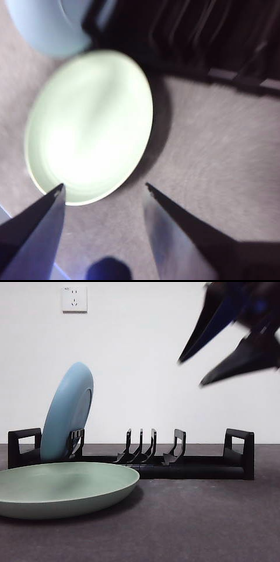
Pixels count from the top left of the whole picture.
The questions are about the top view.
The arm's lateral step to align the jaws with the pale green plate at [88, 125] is 0.021 m to the left.
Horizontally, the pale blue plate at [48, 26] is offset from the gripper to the left.
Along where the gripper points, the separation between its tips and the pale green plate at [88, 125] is 0.222 m.
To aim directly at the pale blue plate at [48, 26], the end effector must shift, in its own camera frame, up.
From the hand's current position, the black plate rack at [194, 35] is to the right.
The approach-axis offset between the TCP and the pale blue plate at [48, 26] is 0.198 m.
